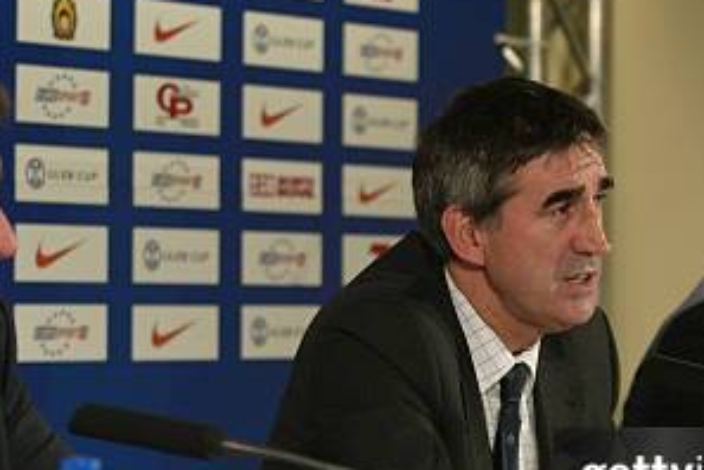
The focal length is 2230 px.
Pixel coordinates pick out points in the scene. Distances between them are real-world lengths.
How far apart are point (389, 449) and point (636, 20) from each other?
3.38 metres

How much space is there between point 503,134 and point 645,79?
2.87 meters

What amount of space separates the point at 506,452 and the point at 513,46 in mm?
2584

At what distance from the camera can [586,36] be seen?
19.5 ft

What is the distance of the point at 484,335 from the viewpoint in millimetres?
3273

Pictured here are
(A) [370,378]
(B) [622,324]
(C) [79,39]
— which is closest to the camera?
(A) [370,378]

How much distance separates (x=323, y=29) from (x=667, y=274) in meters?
1.45

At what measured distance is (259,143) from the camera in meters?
5.09

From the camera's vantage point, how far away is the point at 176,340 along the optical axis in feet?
16.1

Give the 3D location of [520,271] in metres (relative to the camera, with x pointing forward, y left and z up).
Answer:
(3.27, -0.25, -0.05)

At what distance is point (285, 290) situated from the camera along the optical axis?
203 inches

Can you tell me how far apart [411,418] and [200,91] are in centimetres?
209

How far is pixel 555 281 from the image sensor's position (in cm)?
329

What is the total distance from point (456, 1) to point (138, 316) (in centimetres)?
123

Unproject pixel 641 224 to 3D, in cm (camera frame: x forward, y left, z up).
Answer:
(612, -80, 3)

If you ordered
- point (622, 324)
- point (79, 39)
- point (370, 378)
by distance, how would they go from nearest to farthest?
point (370, 378) < point (79, 39) < point (622, 324)

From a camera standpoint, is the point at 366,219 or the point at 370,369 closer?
the point at 370,369

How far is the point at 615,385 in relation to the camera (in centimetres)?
357

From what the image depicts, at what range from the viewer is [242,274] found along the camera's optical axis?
506cm

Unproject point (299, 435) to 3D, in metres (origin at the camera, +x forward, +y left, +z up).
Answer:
(3.13, 0.07, -0.28)

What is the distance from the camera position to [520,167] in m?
3.34

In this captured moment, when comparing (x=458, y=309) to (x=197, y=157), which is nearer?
(x=458, y=309)
